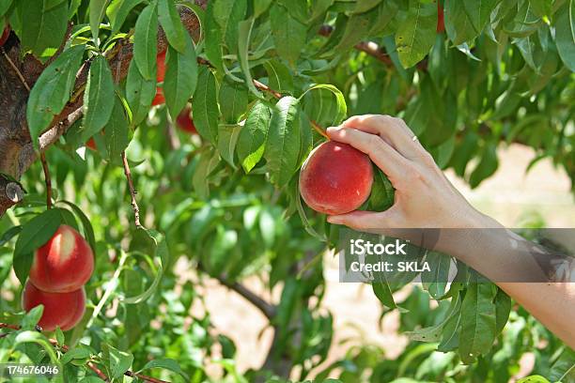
what is distance of the green leaf at (53, 91) to the camera
(Unit: m) Answer in a sentence.
=> That's 1.19 meters.
Length of the straight line joining the green leaf at (53, 91) and the red peach at (335, 178) in m? Tell me briefly.
=> Looks like 0.30 meters.
What's the depth to pixel (285, 149) in m? Answer in a sentence.
=> It's roughly 1.25 meters from the lens.
What's the z-distance of the red peach at (335, 178) from the camera in m? Answer in a sentence.
=> The camera is 1.31 meters from the red peach at (335, 178).
I want to know how far pixel (396, 202) is from the camera. (Unit: m) Tell me briefly.
=> Approximately 1.33 meters.
